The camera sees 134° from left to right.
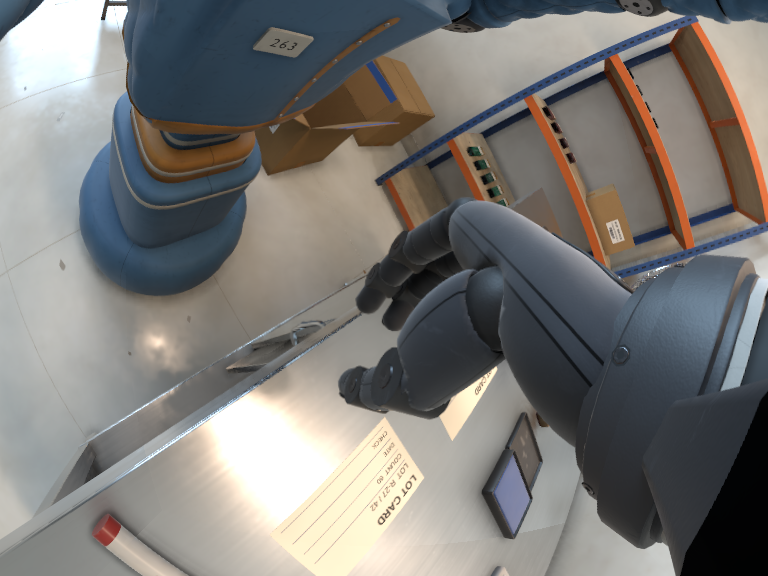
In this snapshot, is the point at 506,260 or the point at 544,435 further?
the point at 544,435

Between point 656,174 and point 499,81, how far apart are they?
0.992 m

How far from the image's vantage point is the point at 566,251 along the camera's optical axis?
0.076 meters

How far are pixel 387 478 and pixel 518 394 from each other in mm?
259

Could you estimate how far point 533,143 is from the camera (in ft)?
5.136

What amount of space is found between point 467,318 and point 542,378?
0.091 feet

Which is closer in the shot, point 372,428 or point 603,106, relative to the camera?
point 372,428

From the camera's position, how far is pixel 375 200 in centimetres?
170.8

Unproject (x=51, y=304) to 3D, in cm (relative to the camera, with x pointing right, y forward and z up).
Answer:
(-97.4, 61.0, -4.8)

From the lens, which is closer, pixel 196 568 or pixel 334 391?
pixel 196 568

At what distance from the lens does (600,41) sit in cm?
108.4

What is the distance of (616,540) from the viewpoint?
1.219 ft

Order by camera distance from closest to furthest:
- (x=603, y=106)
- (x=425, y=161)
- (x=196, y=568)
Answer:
(x=196, y=568)
(x=603, y=106)
(x=425, y=161)

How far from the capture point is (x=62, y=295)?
2.105ft

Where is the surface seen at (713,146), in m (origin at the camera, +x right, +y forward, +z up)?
(1.650, 0.936, 0.708)

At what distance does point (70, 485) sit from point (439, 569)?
515 millimetres

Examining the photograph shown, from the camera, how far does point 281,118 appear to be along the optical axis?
1.696 ft

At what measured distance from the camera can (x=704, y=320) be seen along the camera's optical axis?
3.3 centimetres

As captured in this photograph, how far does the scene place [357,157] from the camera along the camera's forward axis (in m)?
1.699

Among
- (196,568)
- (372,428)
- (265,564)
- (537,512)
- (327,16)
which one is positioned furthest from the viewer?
(537,512)

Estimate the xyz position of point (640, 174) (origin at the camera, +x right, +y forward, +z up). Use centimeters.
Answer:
(132.6, 126.7, 58.7)

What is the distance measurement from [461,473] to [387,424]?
0.121 meters

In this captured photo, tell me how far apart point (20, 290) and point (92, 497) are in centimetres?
101.9
